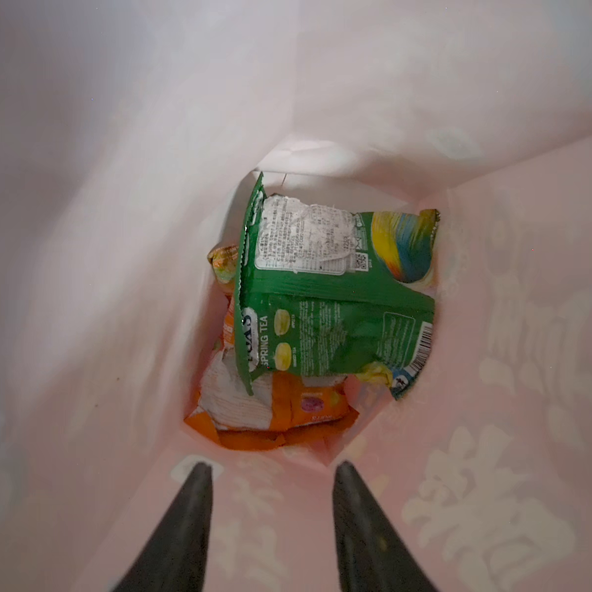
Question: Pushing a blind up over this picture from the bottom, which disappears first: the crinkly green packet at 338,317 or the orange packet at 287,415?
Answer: The orange packet.

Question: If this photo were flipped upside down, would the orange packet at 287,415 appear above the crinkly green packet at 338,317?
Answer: Yes.

